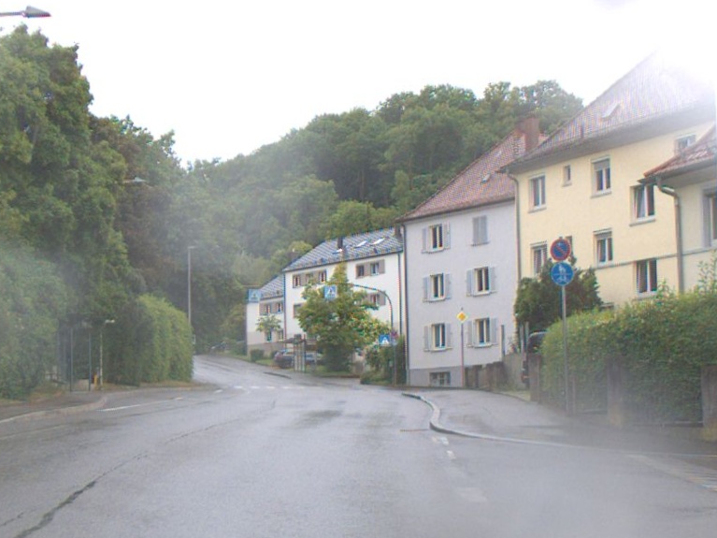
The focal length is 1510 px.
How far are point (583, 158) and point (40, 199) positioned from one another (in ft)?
91.6

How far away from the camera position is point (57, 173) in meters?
42.7

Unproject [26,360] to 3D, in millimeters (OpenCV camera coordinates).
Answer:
(-7944, 2078, 35618)

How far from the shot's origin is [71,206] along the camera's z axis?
42.8 meters

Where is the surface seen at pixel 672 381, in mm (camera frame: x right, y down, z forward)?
(4969, 1711, 24590)

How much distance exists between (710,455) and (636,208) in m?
38.5

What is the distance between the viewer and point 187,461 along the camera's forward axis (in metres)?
18.4

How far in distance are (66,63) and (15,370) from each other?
11288 mm

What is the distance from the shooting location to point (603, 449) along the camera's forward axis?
23198 millimetres

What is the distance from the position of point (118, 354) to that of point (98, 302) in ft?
69.9

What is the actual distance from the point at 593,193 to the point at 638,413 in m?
37.4

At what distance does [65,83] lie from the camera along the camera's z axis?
44012 mm

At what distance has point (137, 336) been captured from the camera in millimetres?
68586

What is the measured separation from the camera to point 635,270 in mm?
59735

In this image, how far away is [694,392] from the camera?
24.4 m

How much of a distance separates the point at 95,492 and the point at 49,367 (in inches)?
1100

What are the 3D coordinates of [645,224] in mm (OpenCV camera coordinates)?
(10896, -1611, 59164)

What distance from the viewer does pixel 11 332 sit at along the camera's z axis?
32.6m
